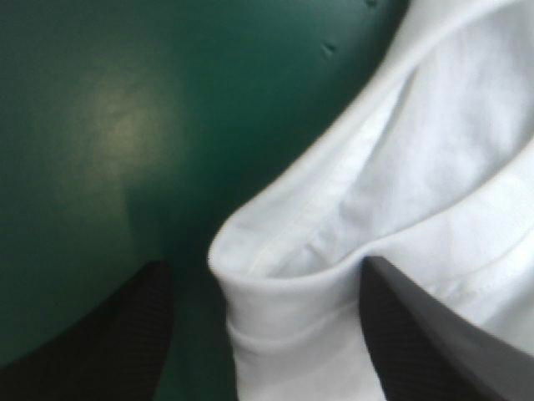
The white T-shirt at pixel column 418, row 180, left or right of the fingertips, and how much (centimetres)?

3.9 right

